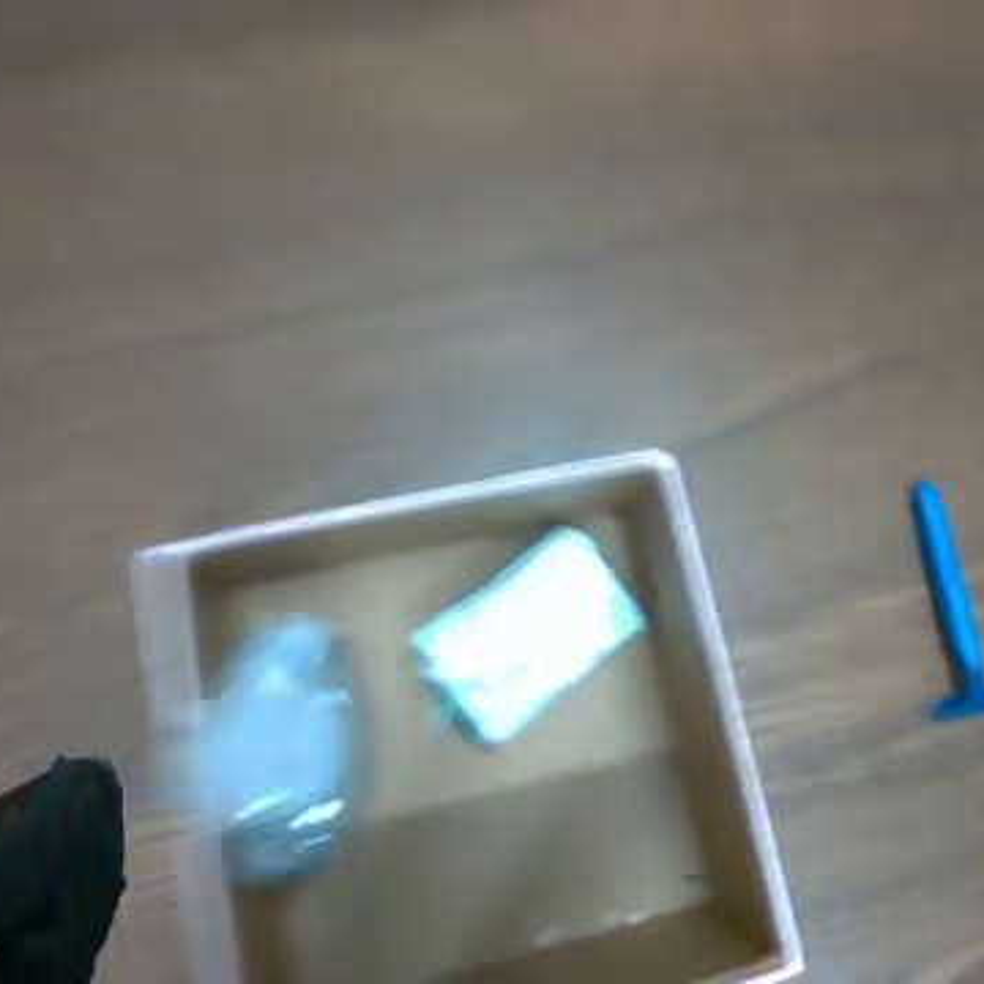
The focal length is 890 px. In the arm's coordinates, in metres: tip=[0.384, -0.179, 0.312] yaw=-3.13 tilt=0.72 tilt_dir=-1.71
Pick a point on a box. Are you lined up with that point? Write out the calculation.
Box: at (556, 856)
Where the gripper would land if it went straight down: (476, 744)
Error right in the picture ≈ 0.036 m
Error up in the picture ≈ -0.047 m
Picture right, in the arm's axes = (cos(yaw), sin(yaw)) = (cos(-3.13), sin(-3.13)) = (-1.000, -0.012)
Picture up, in the arm's axes = (-sin(yaw), cos(yaw)) = (0.012, -1.000)
Move = error right × picture right + error up × picture up = 0.036 × (-1.000, -0.012) + (-0.047) × (0.012, -1.000) = (-0.037, 0.047) m
Goal = tip + move = (0.384, -0.179) + (-0.037, 0.047) = (0.347, -0.132) m
Distance to move = √((-0.037)² + 0.047²) = 0.060 m
Lined up (within 0.02 m)? 0.060 ≥ 0.02, so no
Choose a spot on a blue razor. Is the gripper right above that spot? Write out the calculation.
Blue razor: at (982, 698)
Where the gripper would land if it went straight down: (476, 744)
Error right in the picture ≈ 0.244 m
Error up in the picture ≈ 0.023 m
Picture right, in the arm's axes = (cos(yaw), sin(yaw)) = (cos(-3.13), sin(-3.13)) = (-1.000, -0.012)
Picture up, in the arm's axes = (-sin(yaw), cos(yaw)) = (0.012, -1.000)
Move = error right × picture right + error up × picture up = 0.244 × (-1.000, -0.012) + 0.023 × (0.012, -1.000) = (-0.244, -0.026) m
Goal = tip + move = (0.384, -0.179) + (-0.244, -0.026) = (0.140, -0.205) m
Distance to move = √((-0.244)² + (-0.026)²) = 0.245 m
Lined up (within 0.02 m)? 0.245 ≥ 0.02, so no
